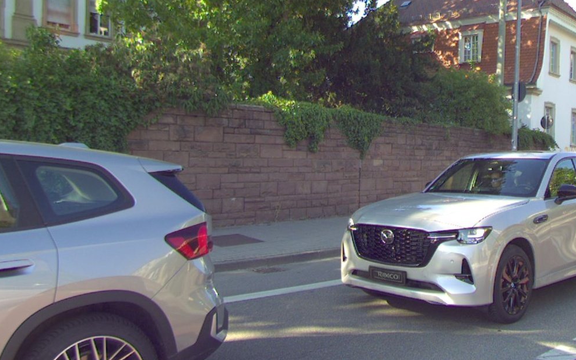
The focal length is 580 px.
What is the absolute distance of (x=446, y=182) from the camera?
24.0 ft

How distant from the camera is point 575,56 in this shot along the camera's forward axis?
28.9 metres

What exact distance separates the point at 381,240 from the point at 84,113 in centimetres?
592

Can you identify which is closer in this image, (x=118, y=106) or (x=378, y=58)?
(x=118, y=106)

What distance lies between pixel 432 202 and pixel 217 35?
9.85m

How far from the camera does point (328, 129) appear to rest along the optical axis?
13.6m

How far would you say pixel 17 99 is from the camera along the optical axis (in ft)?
30.8

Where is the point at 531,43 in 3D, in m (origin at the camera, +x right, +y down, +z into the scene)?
(10.87, -5.88, 24.71)

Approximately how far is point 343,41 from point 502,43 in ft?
35.1

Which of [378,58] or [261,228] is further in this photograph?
[378,58]

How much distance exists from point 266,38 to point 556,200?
10.1m

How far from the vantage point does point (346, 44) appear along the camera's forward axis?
56.6ft

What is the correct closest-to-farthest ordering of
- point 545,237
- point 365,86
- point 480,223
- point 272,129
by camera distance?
point 480,223, point 545,237, point 272,129, point 365,86

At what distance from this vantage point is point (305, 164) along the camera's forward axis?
42.9 ft

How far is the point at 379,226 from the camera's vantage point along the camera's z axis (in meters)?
5.79

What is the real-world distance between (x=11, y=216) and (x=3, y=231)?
0.28 ft

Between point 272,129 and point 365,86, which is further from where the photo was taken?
point 365,86

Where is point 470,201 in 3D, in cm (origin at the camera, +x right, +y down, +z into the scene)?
(181, 20, 561)

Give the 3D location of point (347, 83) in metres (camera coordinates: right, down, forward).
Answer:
(1.99, -3.09, 18.93)

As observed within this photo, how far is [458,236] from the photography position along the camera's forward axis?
5.25 meters

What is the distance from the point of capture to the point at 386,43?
18.0 meters

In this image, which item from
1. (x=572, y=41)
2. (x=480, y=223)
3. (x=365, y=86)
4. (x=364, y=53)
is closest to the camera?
(x=480, y=223)

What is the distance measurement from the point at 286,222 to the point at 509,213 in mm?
7137
